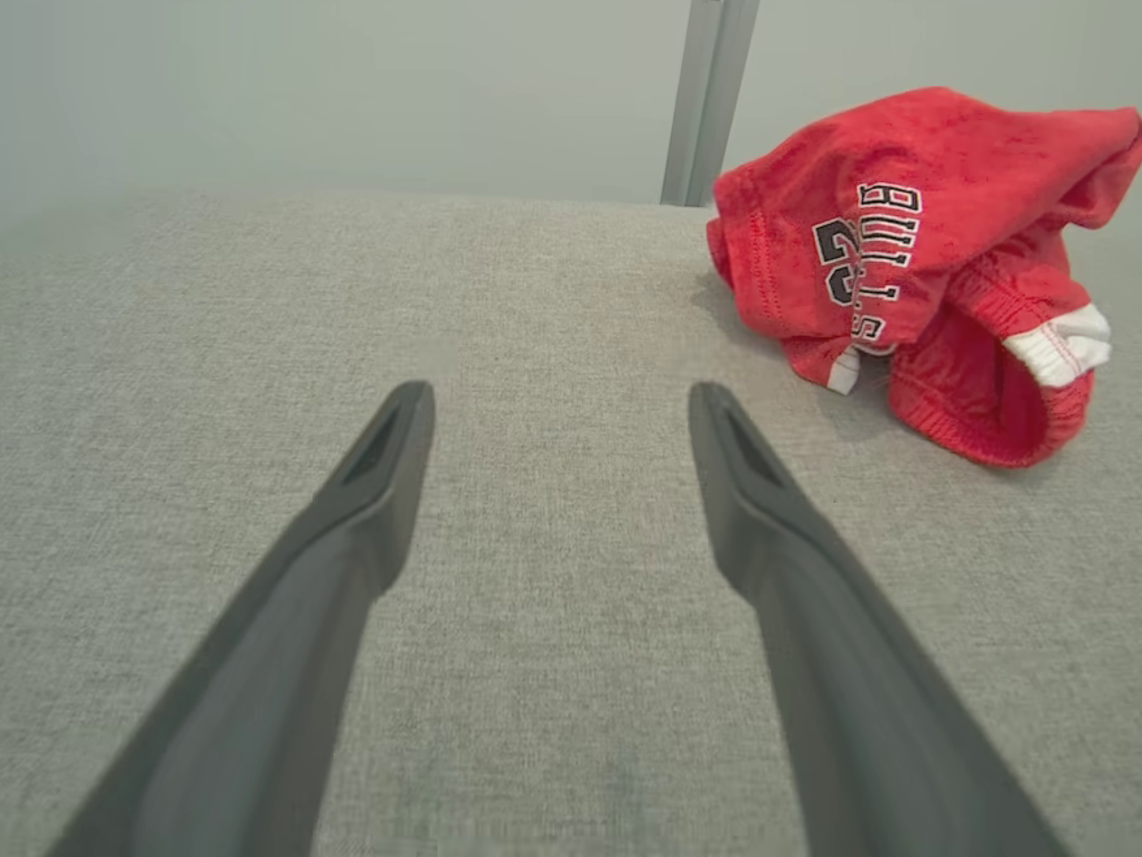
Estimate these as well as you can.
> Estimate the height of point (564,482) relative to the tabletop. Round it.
Its height is 0 cm.
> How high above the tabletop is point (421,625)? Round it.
Its height is 0 cm.
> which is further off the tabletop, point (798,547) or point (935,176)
Point (798,547) is higher.
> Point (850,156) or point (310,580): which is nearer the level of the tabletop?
It's point (850,156).
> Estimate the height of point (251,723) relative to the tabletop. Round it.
Its height is 12 cm.
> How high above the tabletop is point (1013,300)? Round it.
Its height is 6 cm.
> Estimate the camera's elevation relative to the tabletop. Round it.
It's 18 cm up.
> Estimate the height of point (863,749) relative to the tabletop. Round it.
Its height is 12 cm.
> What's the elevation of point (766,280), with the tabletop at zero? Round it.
Its height is 3 cm.
